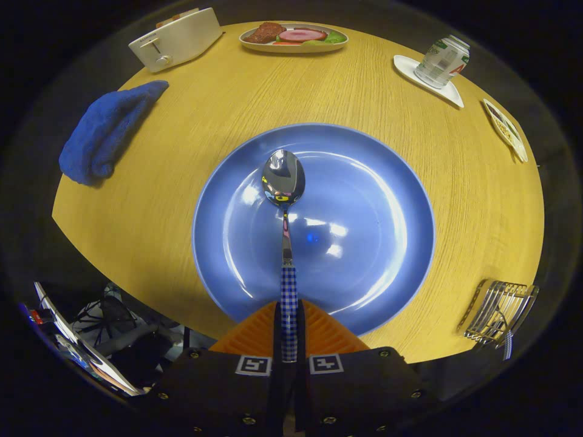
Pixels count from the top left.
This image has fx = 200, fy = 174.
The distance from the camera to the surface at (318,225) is 0.168 meters.
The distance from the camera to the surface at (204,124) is 0.195 meters.
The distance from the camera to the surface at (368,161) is 0.166 meters.
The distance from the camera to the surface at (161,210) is 0.183 meters.
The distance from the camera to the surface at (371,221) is 0.167 meters.
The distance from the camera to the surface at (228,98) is 0.200 meters.
